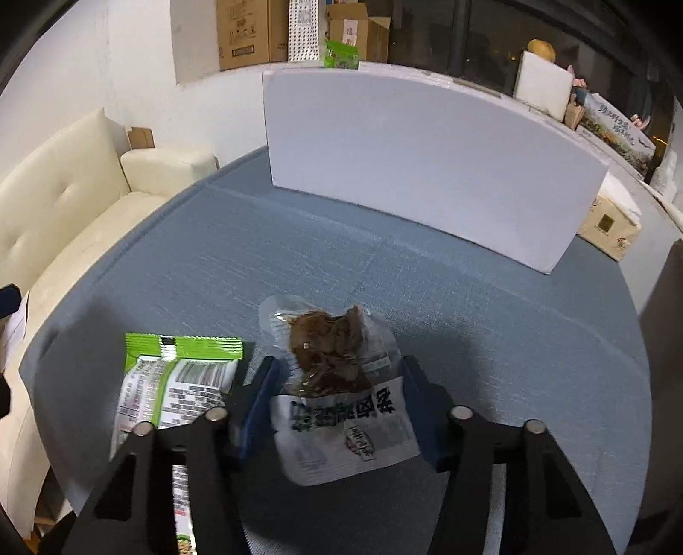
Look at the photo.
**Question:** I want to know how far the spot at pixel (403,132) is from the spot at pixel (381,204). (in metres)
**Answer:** The distance is about 0.068 metres.

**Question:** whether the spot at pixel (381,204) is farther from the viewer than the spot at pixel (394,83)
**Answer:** Yes

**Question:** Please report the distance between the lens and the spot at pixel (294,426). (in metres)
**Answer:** 0.101 metres.

